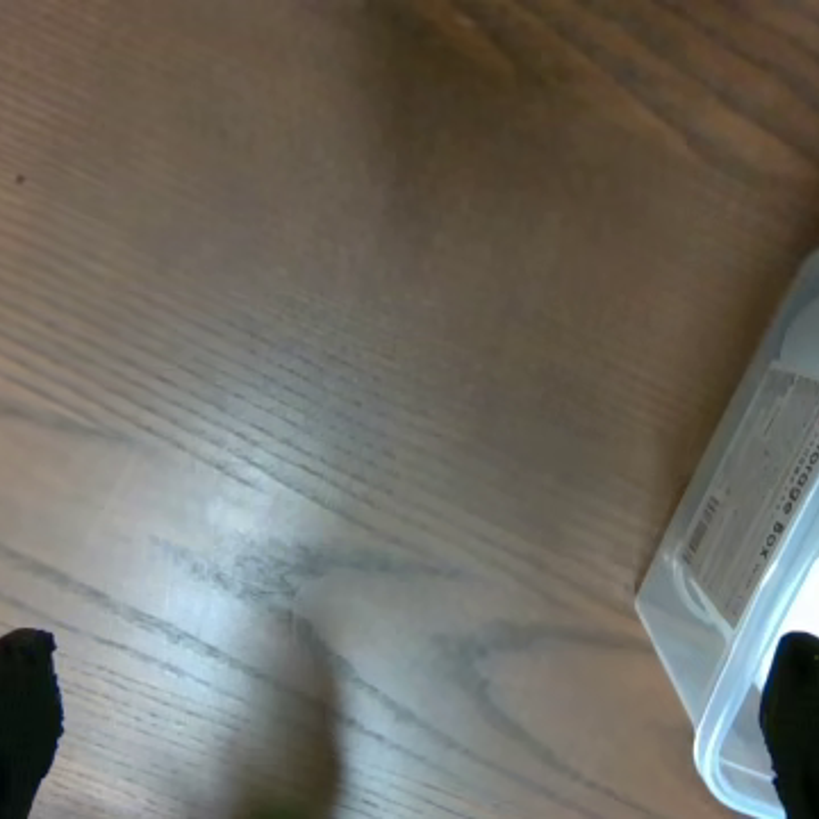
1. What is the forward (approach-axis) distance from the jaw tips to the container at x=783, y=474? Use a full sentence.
Looking down the gripper's axis, the fingertips are behind the container at x=783, y=474 by 120 mm.
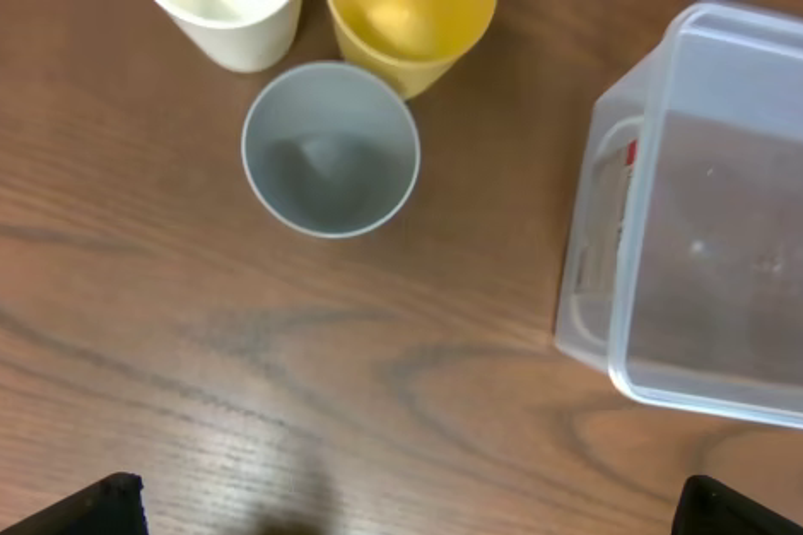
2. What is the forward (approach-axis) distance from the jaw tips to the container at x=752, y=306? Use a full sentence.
Looking down the gripper's axis, the fingertips are behind the container at x=752, y=306 by 257 mm.
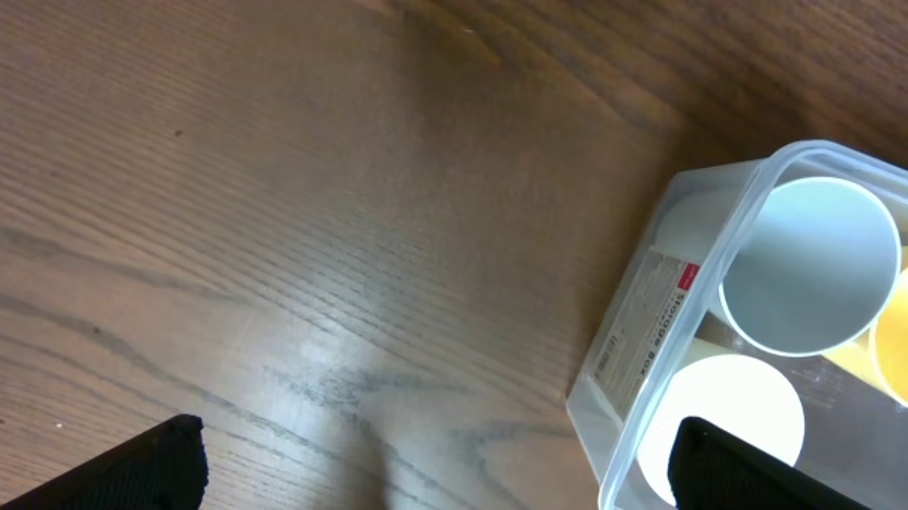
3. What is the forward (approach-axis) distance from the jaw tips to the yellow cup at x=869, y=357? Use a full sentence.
Looking down the gripper's axis, the fingertips are behind the yellow cup at x=869, y=357 by 105 mm.
